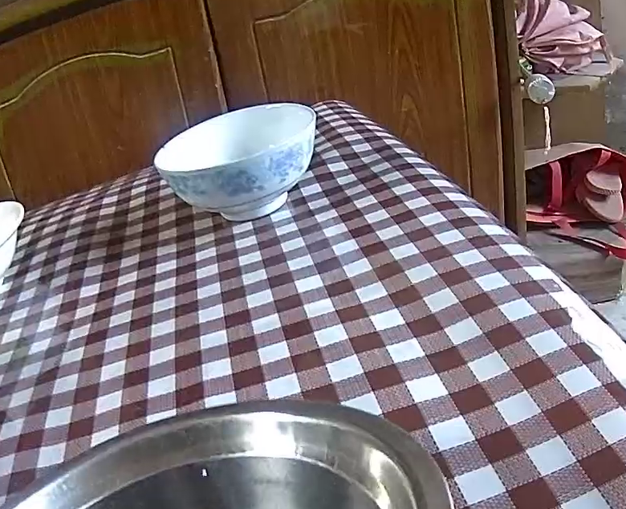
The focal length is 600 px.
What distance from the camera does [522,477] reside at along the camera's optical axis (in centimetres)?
20.3

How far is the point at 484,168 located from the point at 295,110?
1.515ft

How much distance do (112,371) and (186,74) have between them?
1.749 feet

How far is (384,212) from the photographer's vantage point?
16.85 inches

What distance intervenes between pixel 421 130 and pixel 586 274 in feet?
1.42

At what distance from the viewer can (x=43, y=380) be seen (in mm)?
334

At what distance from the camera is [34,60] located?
71.6 cm

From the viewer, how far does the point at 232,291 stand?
38.2cm

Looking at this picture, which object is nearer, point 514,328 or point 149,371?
point 514,328

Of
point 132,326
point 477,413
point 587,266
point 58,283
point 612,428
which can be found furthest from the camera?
point 587,266

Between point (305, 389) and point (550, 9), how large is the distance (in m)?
0.92

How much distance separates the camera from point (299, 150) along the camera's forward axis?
442mm

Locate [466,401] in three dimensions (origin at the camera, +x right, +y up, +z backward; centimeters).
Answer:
(6.7, -6.3, -24.7)

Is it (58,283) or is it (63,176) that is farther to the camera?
(63,176)

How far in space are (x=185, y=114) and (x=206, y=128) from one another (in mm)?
283

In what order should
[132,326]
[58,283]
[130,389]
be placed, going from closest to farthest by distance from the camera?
[130,389] < [132,326] < [58,283]

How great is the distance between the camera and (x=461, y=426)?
0.23 m

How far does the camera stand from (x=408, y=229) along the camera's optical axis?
1.301 ft

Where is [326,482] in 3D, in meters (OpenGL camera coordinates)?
(0.003, -0.068, -0.170)

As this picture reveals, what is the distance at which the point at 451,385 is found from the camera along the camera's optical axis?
25.8cm

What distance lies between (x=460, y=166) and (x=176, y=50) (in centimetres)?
43.4

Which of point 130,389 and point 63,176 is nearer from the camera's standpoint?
point 130,389

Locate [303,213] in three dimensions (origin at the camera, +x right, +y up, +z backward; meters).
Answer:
(-0.007, 0.032, -0.465)
